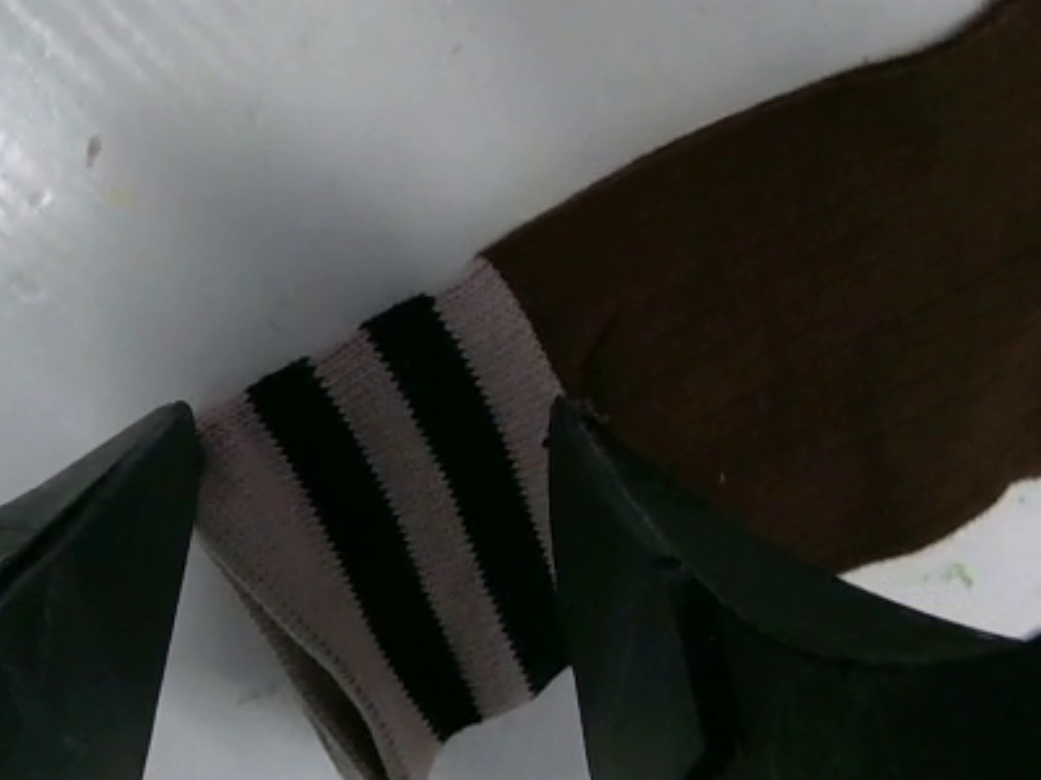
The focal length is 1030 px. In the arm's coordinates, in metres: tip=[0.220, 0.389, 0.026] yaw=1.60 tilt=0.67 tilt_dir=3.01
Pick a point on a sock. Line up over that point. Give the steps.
Sock: pixel (912, 287)
Spot straight below the gripper: (361, 411)
Gap right in the image ≈ 0.092 m
Gap up in the image ≈ 0.016 m
Image right, in the arm's axes = (cos(yaw), sin(yaw)) = (cos(1.60), sin(1.60)) = (-0.029, 1.000)
Image up, in the arm's axes = (-sin(yaw), cos(yaw)) = (-1.000, -0.029)
Move = gap right × image right + gap up × image up = 0.092 × (-0.029, 1.000) + 0.016 × (-1.000, -0.029) = (-0.019, 0.092) m
Goal = tip + move = (0.220, 0.389) + (-0.019, 0.092) = (0.201, 0.481) m
Length of the move = √((-0.019)² + 0.092²) = 0.094 m
Lined up to begin with (within 0.02 m)? 0.094 ≥ 0.02, so no
